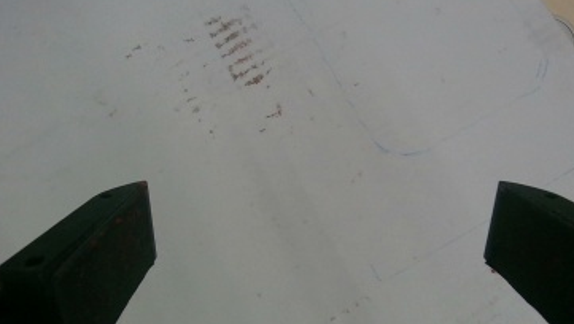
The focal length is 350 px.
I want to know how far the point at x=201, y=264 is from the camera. approximately 25.9 centimetres
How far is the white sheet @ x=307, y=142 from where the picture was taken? approximately 28.2 centimetres
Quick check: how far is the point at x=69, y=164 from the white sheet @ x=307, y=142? approximately 19.1 centimetres
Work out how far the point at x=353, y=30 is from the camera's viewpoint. approximately 30.5 centimetres
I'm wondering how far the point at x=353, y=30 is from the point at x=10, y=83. approximately 29.3 centimetres
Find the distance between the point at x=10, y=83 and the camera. approximately 28.6 centimetres
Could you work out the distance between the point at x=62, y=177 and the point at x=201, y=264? approximately 13.1 centimetres
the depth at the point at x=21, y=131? approximately 27.8 centimetres
